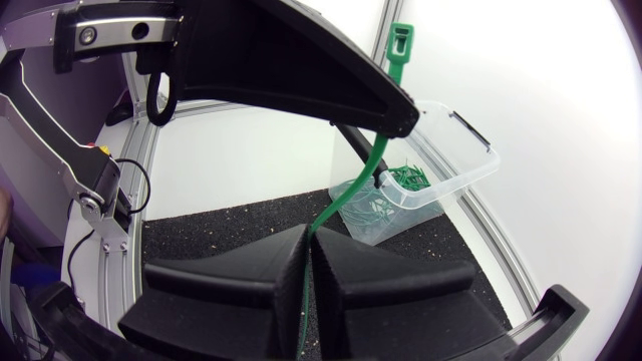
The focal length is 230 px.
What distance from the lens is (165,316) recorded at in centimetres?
3.0

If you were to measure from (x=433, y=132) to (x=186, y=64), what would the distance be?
0.495 metres

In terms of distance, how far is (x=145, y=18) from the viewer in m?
0.048

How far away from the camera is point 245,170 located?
0.454 meters

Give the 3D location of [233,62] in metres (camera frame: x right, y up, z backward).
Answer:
(-0.027, 0.036, -0.069)

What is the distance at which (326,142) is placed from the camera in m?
0.562

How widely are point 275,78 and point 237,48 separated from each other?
17mm

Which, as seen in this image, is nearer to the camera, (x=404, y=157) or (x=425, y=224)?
(x=425, y=224)

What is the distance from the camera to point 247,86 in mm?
72

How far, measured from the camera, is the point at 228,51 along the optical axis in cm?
6.6

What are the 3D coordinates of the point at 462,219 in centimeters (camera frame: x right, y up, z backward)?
(35.7, -11.8, -44.5)

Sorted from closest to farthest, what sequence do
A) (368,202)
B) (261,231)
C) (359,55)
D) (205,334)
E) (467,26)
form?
(205,334)
(359,55)
(368,202)
(261,231)
(467,26)

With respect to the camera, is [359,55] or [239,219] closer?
[359,55]

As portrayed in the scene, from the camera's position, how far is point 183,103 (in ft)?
1.818

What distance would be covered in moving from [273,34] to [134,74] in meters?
0.605

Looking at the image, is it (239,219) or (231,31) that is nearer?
(231,31)

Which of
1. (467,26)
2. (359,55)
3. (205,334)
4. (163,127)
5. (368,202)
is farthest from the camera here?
(163,127)

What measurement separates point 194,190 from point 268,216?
0.519 ft

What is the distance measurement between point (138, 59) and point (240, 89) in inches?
1.76

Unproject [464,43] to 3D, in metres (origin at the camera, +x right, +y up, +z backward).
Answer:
(0.381, 0.312, -0.408)

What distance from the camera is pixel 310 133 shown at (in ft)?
1.894

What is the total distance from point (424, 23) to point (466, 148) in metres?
0.399

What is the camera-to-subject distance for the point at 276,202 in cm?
40.1
